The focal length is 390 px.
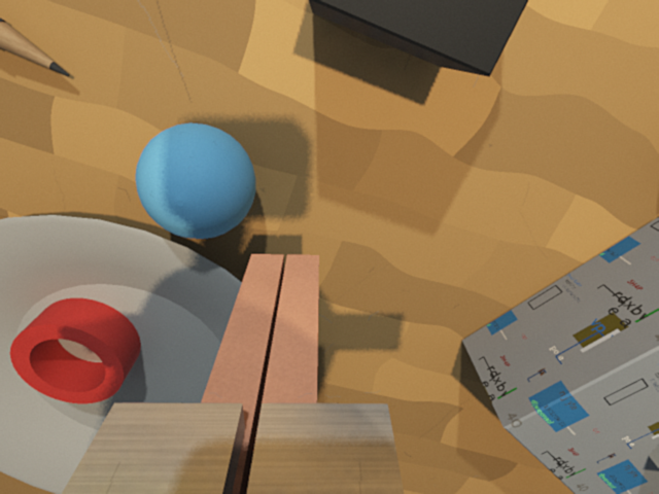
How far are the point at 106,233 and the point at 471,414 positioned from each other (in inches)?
8.31

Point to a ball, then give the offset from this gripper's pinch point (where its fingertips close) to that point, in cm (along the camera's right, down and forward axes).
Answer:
(196,180), offset (-2.7, -3.2, -0.2)

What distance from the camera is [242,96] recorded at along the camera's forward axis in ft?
0.47

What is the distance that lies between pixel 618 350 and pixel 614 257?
0.05 meters

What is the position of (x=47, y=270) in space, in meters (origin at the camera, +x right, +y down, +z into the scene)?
(-0.120, 0.010, 0.164)

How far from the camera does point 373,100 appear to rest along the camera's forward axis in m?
0.14

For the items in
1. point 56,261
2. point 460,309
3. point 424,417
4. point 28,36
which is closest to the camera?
point 28,36

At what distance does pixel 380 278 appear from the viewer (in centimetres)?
18.0

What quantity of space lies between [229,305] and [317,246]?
0.152 feet

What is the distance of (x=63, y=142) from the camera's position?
0.15 meters

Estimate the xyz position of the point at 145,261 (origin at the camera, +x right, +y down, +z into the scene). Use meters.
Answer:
(-0.075, 0.006, 0.158)

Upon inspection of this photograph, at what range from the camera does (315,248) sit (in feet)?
0.56

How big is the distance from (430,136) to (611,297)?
0.10 metres

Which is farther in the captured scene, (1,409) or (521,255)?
(1,409)

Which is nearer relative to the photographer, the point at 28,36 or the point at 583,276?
the point at 28,36

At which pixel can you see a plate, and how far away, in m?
(126, 280), 0.171 m

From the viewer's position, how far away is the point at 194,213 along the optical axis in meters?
0.12

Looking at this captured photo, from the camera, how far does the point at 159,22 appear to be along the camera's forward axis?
0.428 ft

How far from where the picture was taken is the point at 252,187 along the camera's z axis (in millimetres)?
134
